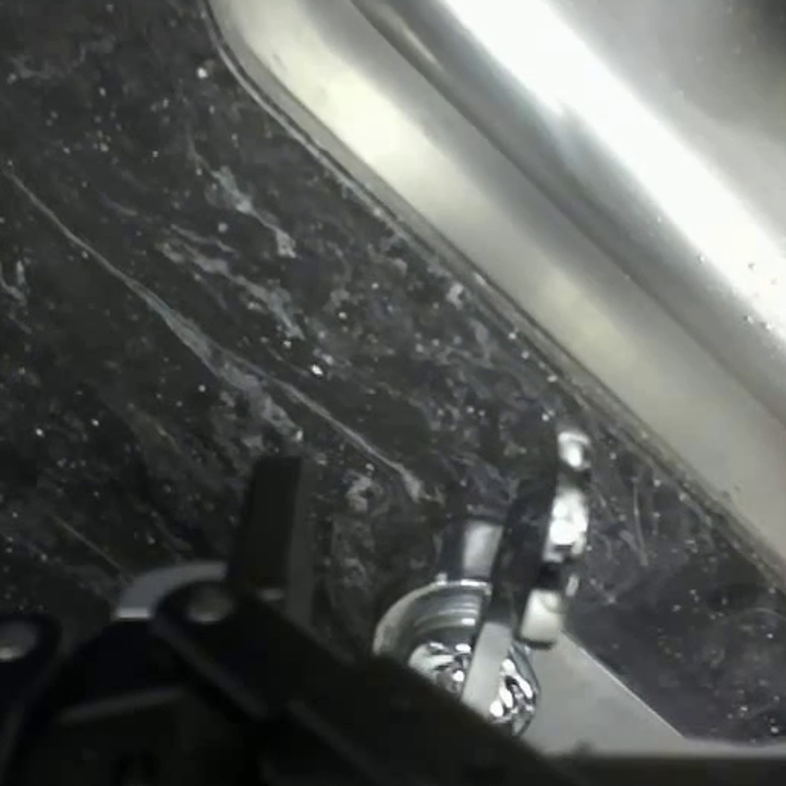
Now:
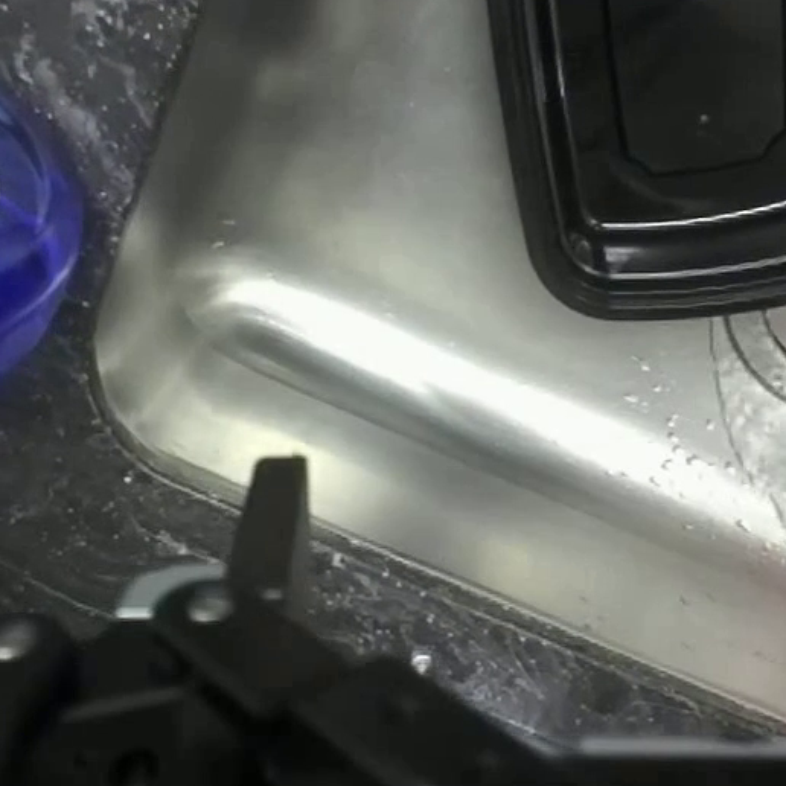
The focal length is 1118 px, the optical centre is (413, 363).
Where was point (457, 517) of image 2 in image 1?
[588, 300]
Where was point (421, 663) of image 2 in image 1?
[508, 468]
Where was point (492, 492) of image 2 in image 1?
[621, 290]
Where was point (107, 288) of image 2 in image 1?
out of view
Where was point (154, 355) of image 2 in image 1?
out of view
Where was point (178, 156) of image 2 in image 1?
out of view
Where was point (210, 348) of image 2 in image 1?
out of view
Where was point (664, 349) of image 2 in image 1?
out of view
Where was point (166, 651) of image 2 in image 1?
on the gripper
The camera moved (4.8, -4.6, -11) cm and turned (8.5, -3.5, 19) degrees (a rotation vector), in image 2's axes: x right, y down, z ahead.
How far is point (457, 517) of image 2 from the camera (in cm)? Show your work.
In image 1: (588, 300)
Lens distortion: small
Corrected for the turn = (588, 300) rotated by (-8.5, 3.5, -19) degrees = (654, 398)
Parallax in x = 654 - 457 = 197 px
Pixels from centre = 654 - 413 = 241 px
Depth = (focal length · move right - pixels from centre · move ahead) / parallax = (1118 · 4.8 - 241 · (-11)) / 197 = (5366.4 - (-2651)) / 197 = 8017.4 / 197 = 40.7 cm
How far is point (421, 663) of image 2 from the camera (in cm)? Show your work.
In image 1: (508, 468)
Lens distortion: small
Corrected for the turn = (508, 468) rotated by (-8.5, 3.5, -19) degrees = (637, 588)
Parallax in x = 637 - 421 = 216 px
Pixels from centre = 637 - 413 = 224 px
Depth = (focal length · move right - pixels from centre · move ahead) / parallax = (1118 · 4.8 - 224 · (-11)) / 216 = (5366.4 - (-2464)) / 216 = 7830.4 / 216 = 36.3 cm
